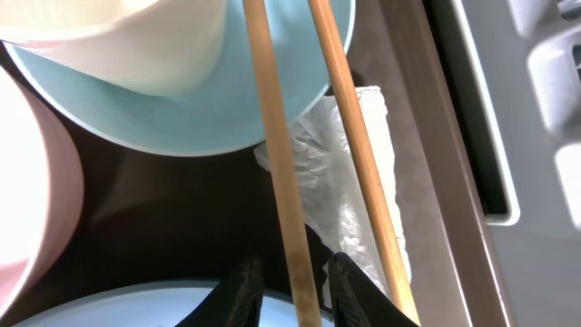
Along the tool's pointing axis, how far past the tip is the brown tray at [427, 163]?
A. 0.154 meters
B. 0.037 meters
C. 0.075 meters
C
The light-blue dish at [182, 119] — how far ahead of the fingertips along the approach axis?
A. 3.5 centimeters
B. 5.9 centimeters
B
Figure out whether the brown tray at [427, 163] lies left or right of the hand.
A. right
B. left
A
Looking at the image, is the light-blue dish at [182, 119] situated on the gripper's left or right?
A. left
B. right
A
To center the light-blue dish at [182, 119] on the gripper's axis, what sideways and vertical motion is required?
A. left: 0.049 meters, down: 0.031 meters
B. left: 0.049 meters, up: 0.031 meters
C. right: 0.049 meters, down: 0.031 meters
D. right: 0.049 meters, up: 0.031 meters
B
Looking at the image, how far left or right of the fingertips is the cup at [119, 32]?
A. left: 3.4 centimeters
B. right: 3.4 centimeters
A
